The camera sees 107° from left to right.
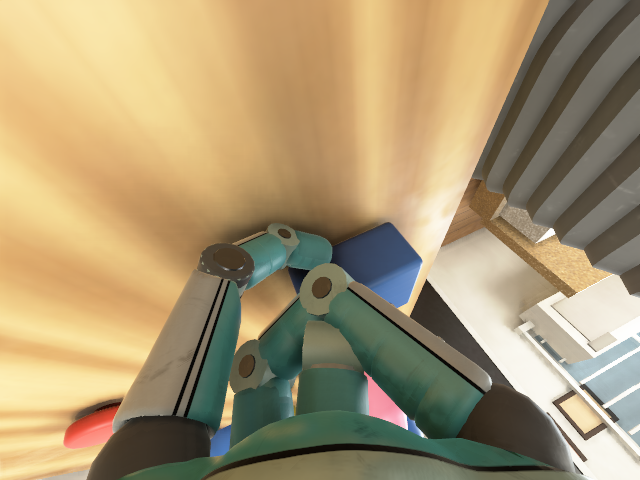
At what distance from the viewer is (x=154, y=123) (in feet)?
0.223

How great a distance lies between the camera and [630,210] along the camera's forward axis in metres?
0.282

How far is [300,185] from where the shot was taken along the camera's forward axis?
0.342ft

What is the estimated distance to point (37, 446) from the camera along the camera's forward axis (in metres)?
0.189

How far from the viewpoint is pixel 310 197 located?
0.366 ft

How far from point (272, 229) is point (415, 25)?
8.8 cm

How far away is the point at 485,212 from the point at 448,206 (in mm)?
2153

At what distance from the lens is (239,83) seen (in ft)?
0.226

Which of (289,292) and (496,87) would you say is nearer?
(496,87)

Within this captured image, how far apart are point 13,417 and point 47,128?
202 mm

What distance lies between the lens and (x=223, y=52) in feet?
0.206

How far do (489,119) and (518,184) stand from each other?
13.93 inches

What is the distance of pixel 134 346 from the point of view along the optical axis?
0.143m

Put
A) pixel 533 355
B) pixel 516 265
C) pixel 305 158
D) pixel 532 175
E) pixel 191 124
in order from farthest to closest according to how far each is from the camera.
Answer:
pixel 516 265 > pixel 533 355 > pixel 532 175 > pixel 305 158 > pixel 191 124

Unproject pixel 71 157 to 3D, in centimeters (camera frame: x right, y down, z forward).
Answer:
(-6.9, -2.3, 6.6)

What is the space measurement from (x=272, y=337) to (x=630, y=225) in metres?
0.438

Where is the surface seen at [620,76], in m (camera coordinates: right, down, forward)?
(0.313, -0.170, 0.249)

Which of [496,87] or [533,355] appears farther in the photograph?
[533,355]

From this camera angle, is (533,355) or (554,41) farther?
(533,355)

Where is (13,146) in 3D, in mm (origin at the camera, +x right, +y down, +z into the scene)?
(-77, -24, 60)

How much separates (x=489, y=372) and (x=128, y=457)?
2461mm

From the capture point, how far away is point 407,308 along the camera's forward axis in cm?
32.9

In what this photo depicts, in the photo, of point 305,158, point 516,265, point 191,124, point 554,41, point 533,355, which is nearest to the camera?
point 191,124
